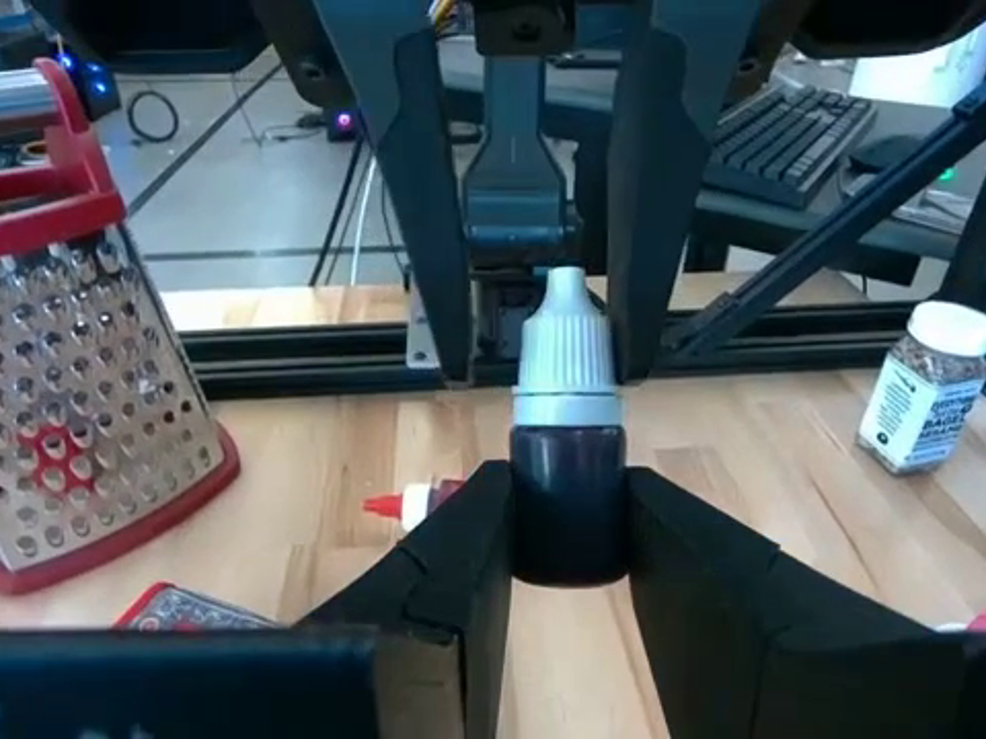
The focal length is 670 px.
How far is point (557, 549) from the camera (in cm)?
9.7
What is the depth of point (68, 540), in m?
0.359
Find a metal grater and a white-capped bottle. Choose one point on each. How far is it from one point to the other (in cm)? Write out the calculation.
Metal grater: at (40, 352), depth ≈ 31.9 cm
White-capped bottle: at (567, 444), depth ≈ 9.7 cm
Difference in the image plane ≈ 23.6 cm
Depth difference = 31.9 − 9.7 = 22.2 cm
Distance = √(difference in the image plane² + depth difference²) = √(23.6² + 22.2²) = 32.4 cm
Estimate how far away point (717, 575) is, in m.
0.069
